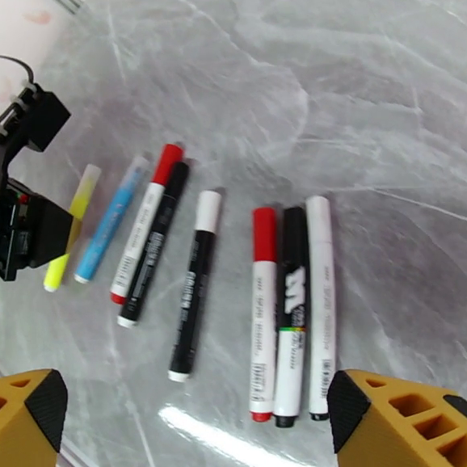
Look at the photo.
(1) What is the remaining forward travel for the fingers to reach the red-capped pen located at 262,314?
Solution: Roughly 10.2 centimeters.
(2) The gripper needs to line up with the red-capped pen located at 262,314; what side-to-side move does that take?
Solution: About 4.1 centimeters right.
